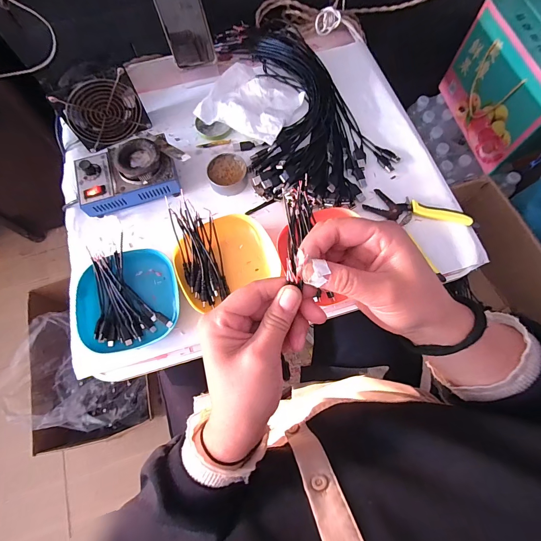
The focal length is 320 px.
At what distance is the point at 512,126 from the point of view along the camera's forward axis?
728 mm

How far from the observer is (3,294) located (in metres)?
1.13

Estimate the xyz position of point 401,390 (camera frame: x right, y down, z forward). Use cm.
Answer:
(15.1, 13.7, 36.2)

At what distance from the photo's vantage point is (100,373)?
425 mm

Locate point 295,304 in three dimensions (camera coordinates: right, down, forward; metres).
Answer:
(0.018, 0.025, 0.230)

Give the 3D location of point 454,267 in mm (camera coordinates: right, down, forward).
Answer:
(269, -4, 460)

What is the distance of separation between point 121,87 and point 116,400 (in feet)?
2.07

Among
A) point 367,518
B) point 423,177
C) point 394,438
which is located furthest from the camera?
point 423,177

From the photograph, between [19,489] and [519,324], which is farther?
[19,489]

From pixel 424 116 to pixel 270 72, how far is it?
544mm

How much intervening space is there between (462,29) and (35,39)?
92.6cm

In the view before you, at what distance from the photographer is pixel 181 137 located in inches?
22.19

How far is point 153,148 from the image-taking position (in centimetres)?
48.3

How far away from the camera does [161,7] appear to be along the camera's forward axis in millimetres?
528

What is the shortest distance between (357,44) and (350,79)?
96mm

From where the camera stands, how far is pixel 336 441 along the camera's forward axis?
0.865 feet

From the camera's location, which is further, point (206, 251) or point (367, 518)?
point (206, 251)

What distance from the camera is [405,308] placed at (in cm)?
22.0

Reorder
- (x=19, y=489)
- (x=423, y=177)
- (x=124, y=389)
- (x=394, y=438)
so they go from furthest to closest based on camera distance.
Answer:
(x=19, y=489) > (x=124, y=389) > (x=423, y=177) > (x=394, y=438)

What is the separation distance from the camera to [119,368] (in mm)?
431

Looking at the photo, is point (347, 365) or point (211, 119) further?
point (211, 119)

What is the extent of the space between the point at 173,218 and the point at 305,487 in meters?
0.36

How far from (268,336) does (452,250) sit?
379 mm
